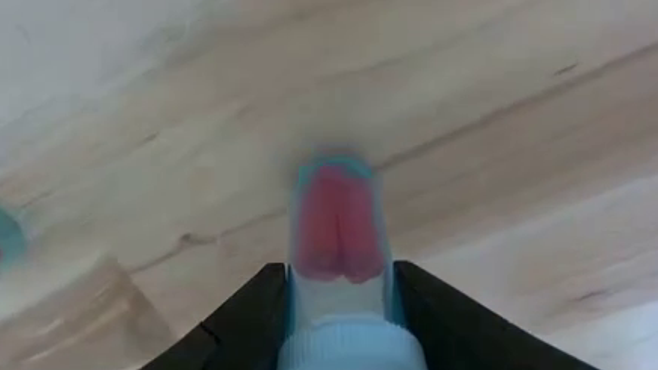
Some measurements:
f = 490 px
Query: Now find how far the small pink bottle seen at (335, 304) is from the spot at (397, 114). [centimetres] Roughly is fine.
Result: 5 cm
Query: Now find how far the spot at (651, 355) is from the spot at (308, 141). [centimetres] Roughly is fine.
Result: 13 cm
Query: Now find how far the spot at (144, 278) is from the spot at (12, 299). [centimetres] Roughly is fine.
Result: 5 cm
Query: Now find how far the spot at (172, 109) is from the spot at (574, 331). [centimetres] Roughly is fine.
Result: 13 cm
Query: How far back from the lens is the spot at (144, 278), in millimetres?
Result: 141 mm
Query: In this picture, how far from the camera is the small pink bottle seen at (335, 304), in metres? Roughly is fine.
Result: 0.09 m
